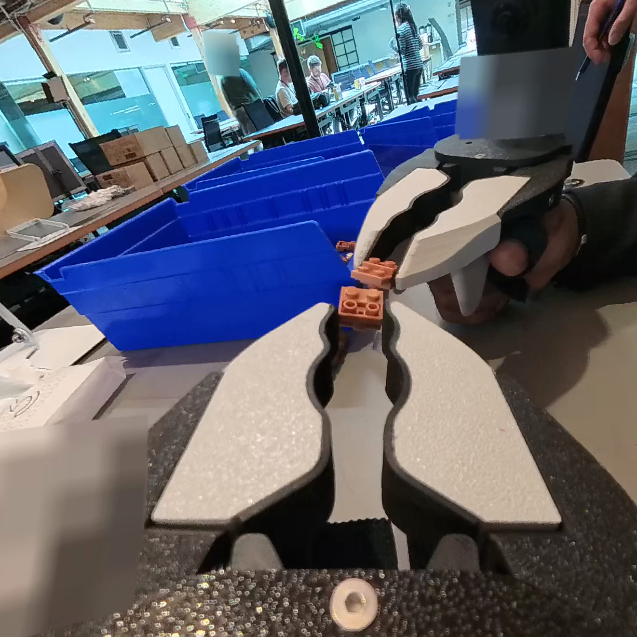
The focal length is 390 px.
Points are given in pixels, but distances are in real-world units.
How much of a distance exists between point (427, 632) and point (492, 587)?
1.1 cm

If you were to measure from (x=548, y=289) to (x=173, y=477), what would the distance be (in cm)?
31.0

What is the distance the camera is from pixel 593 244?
253 millimetres

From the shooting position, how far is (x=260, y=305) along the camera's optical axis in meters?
0.337

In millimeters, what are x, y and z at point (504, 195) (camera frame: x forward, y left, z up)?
(180, -90, 58)

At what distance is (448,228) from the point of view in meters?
0.169

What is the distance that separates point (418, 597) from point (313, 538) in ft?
0.495

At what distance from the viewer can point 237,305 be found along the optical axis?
1.130ft

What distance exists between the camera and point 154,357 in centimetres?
40.2

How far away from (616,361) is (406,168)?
171 mm

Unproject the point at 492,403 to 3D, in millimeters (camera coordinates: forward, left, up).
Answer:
(81, -39, -19)

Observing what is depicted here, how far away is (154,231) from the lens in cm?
51.0

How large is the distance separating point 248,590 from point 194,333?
0.353 metres

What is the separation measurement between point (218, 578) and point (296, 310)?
0.926 ft

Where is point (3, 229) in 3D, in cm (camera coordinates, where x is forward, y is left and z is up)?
(175.4, 125.5, 35.1)

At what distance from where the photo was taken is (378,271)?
16.6cm

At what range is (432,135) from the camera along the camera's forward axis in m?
0.720

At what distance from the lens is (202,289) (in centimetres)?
34.1
